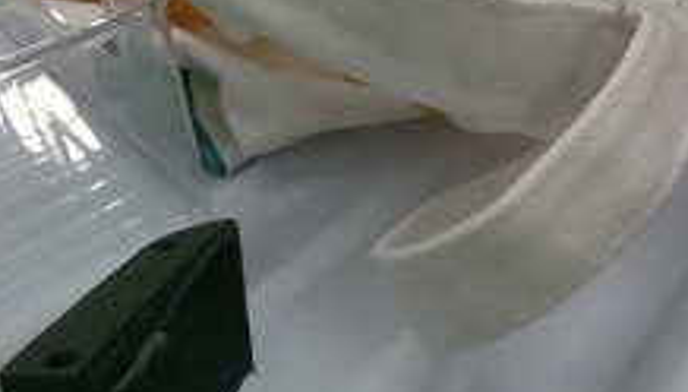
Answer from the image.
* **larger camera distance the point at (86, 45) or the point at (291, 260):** The point at (291, 260)
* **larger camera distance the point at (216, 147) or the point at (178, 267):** The point at (216, 147)
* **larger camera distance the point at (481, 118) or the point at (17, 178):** The point at (17, 178)
